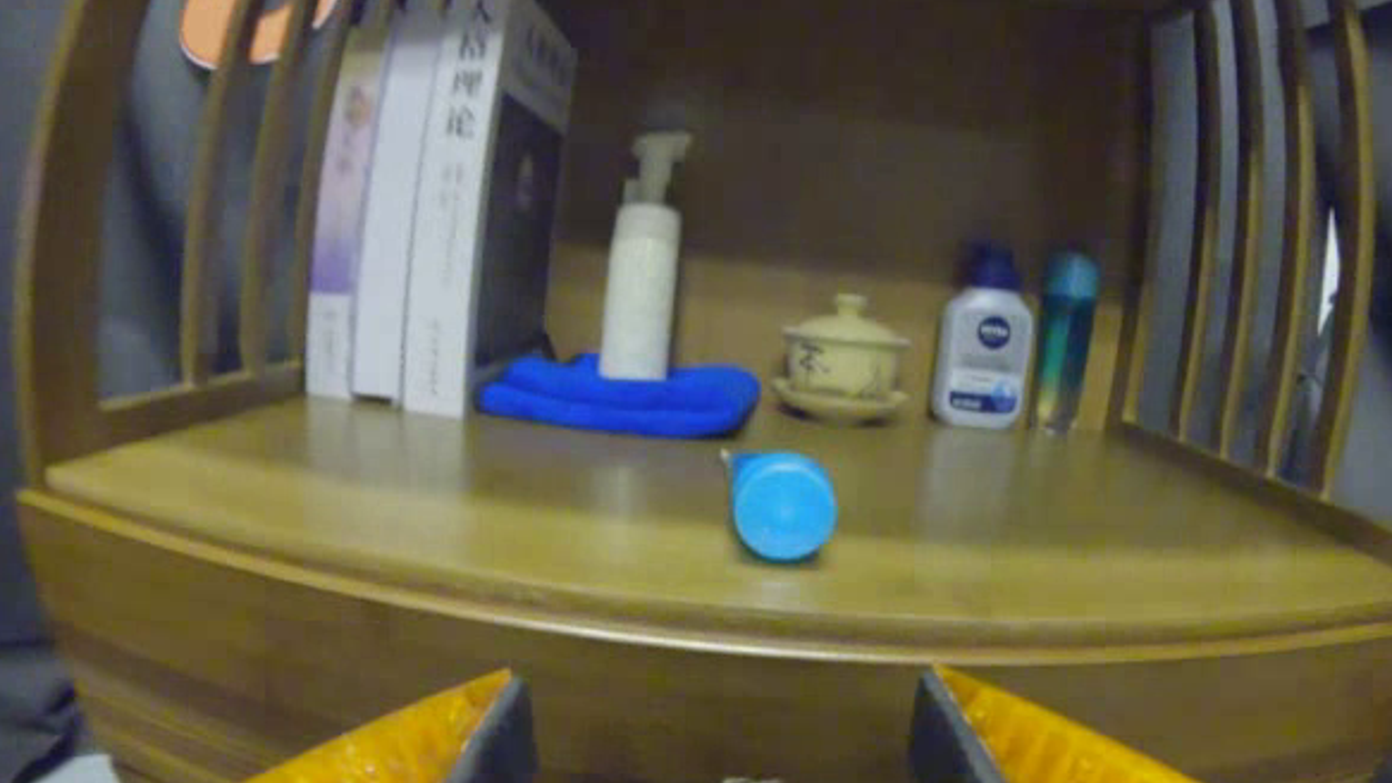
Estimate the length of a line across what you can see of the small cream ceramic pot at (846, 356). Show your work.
Physical span ≈ 7.2 cm
Edges: (786, 347), (906, 347)
Span in the image = 906 - 786 = 120 px
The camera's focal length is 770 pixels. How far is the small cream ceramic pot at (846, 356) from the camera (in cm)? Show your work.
Distance = focal length × physical span / span in the image = 770 × 7.2 / 120 = 46.2 cm
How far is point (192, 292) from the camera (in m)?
0.28
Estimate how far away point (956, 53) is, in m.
0.50
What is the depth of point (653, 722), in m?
0.18
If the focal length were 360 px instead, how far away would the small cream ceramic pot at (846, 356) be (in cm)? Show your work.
Distance = focal length × physical span / span in the image = 360 × 7.2 / 120 = 21.6 cm
